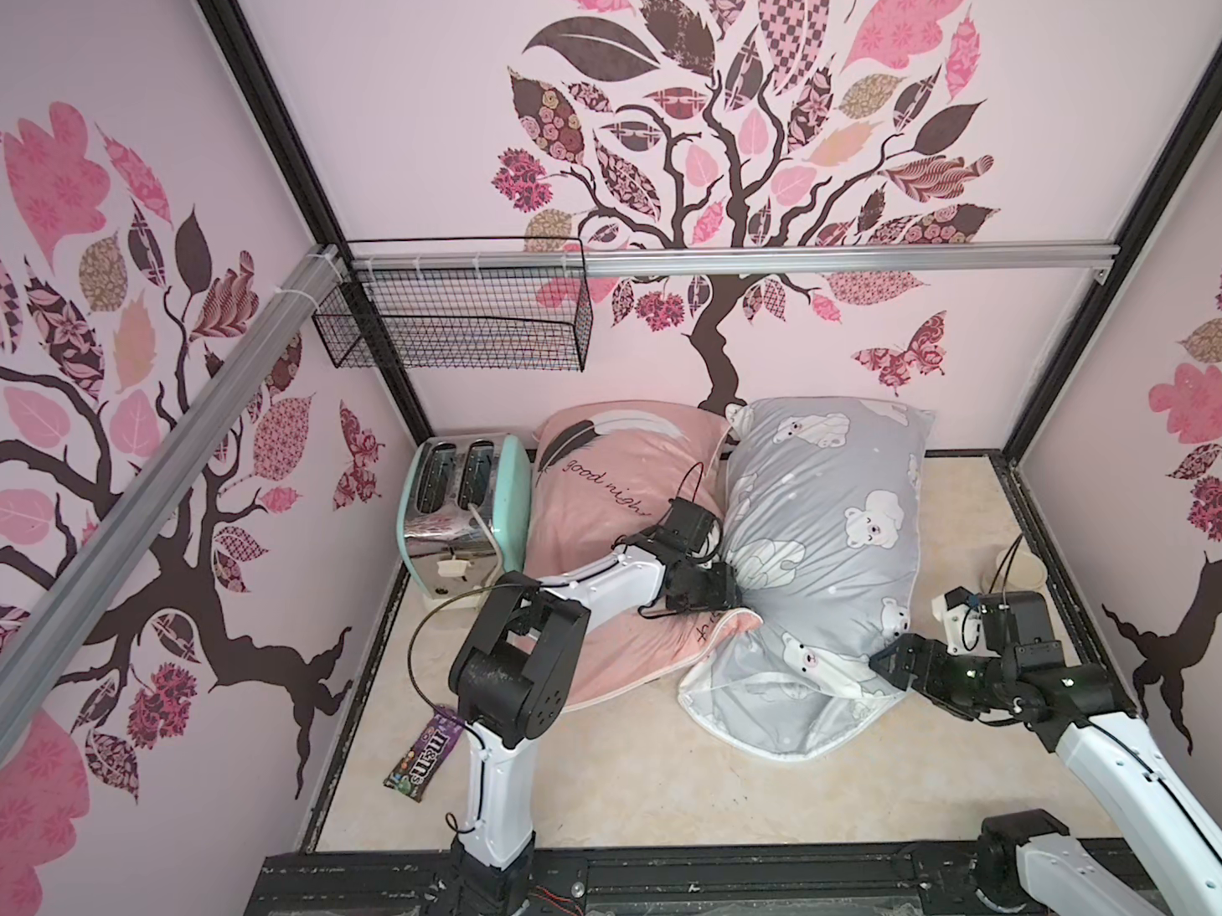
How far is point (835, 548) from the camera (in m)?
0.859
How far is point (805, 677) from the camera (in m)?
0.853
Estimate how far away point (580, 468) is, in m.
1.005
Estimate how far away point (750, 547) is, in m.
0.935
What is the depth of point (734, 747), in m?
0.860
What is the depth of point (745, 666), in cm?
90.6
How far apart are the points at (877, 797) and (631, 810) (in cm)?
33.3
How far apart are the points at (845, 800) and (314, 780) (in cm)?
75.6
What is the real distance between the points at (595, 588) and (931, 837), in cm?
56.8
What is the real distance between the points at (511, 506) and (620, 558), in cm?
33.3
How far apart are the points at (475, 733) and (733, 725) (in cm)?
43.2
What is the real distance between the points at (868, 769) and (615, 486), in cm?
56.1
